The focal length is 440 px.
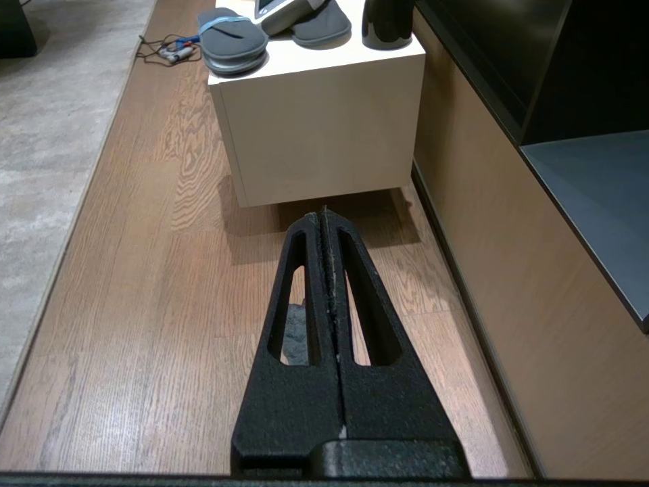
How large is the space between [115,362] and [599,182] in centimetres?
84.9

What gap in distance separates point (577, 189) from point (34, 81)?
1911mm

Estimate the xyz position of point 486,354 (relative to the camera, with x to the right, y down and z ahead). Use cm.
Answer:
(28.6, 19.7, 80.8)

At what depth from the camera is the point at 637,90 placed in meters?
0.579

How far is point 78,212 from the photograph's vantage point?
1.114m

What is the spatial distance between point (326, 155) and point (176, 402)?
1.805 feet

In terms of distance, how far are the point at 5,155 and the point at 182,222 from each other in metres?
0.743

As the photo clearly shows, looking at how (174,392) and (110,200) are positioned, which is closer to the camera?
(174,392)

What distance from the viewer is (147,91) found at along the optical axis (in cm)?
153.3

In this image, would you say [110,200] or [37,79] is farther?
[37,79]

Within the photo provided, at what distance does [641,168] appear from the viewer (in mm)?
560

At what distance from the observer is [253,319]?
2.898ft

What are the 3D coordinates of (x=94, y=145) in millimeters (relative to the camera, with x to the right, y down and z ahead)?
(-733, -312, 1314)

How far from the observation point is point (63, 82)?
5.285 ft

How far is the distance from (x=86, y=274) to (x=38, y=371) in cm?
24.5

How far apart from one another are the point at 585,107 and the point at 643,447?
0.398 m

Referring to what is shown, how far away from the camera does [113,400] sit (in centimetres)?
77.2

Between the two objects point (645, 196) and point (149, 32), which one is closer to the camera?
point (645, 196)

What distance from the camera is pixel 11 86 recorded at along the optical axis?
1.609m

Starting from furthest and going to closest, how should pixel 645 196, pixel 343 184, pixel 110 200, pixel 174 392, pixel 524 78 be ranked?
1. pixel 110 200
2. pixel 343 184
3. pixel 174 392
4. pixel 524 78
5. pixel 645 196

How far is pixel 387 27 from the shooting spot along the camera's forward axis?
2.493 ft

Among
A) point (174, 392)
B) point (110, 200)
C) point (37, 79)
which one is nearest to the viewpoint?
point (174, 392)

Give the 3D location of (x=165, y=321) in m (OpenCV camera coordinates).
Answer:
(-0.336, 0.162, 0.882)
